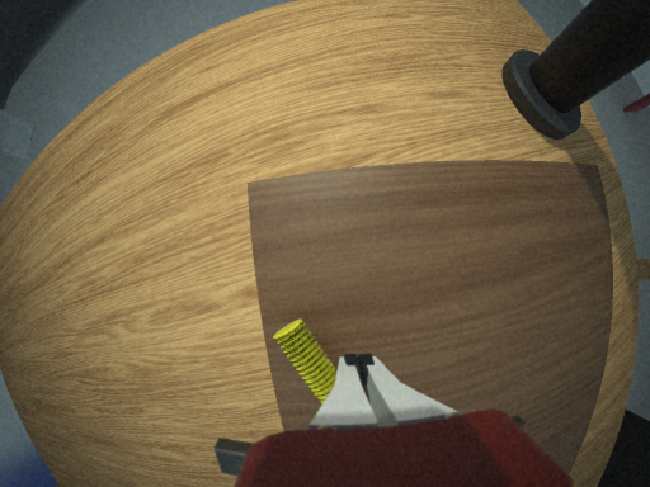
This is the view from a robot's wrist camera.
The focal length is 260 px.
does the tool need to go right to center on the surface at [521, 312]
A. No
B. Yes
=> B. Yes
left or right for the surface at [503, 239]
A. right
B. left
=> A. right
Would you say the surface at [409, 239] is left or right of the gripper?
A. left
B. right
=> B. right
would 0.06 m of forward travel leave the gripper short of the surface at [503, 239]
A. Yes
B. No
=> B. No
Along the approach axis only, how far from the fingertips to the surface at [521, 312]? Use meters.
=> 0.020 m.
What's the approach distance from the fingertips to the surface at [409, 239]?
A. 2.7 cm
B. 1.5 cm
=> A. 2.7 cm
